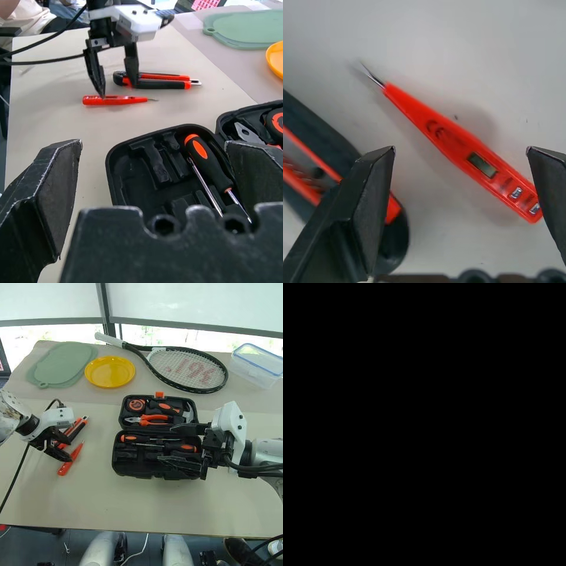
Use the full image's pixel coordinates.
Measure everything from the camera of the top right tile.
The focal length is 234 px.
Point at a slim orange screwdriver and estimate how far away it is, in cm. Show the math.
Position in the image: (461, 158)
Edge pixels: (442, 152), (462, 127)
Size in the image = √((462 - 442)² + (152 - 127)²) = 32 px
True size ≈ 1.5 cm
Depth = focal length × true size / size in the image = 234 × 1.5 / 32 = 11.0 cm
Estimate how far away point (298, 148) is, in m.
0.098
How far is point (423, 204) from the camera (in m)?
0.120
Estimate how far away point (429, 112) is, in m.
0.107
